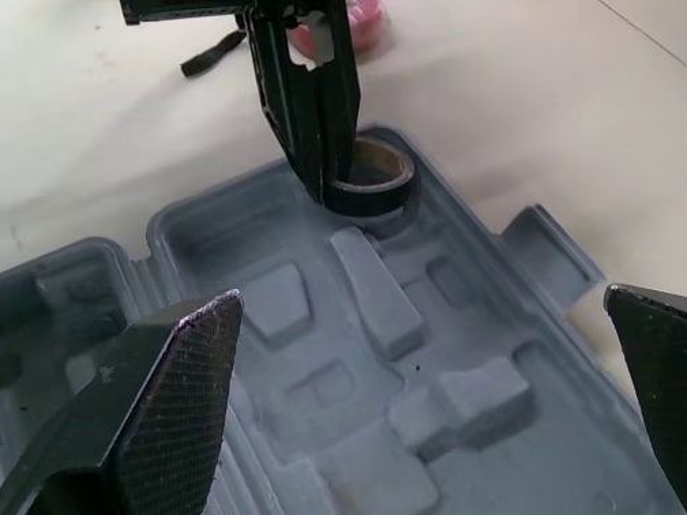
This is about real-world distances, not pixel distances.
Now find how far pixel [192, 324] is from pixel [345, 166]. 14.1 cm.
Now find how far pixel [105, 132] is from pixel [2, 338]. 11.4 cm.
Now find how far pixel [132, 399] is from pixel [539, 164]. 23.2 cm.
